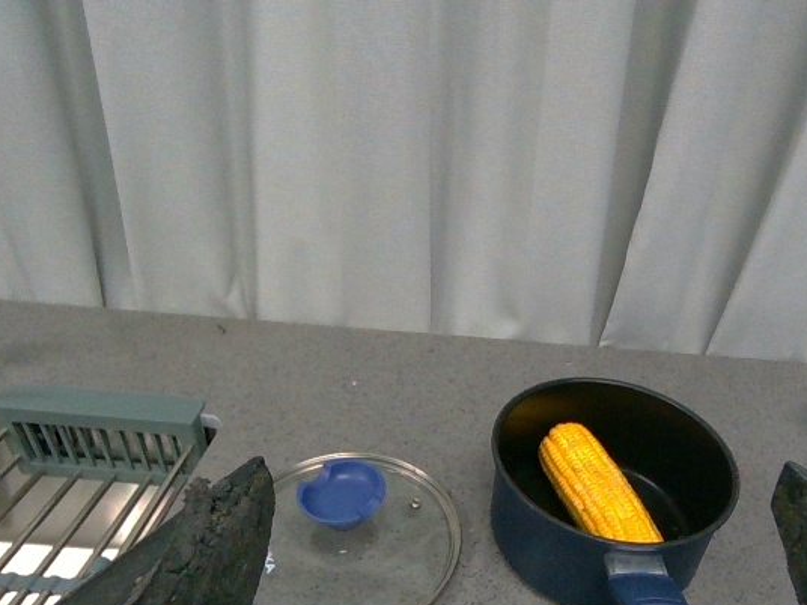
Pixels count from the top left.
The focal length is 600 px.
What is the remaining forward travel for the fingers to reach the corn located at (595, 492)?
Roughly 24.2 cm.

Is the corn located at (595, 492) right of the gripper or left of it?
Easy: right.

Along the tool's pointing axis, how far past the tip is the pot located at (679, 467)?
I'd say 28.9 cm.

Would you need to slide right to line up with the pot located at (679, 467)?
Yes.

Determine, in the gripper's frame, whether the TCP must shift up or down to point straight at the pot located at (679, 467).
It's down.

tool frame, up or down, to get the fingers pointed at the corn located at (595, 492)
Go down.

